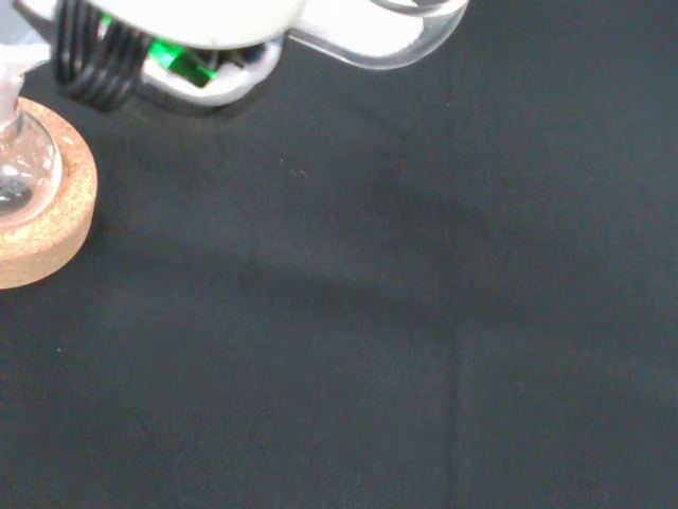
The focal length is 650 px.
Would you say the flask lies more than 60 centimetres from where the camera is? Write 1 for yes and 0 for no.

0

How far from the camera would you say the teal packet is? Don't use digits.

no teal packet in this image

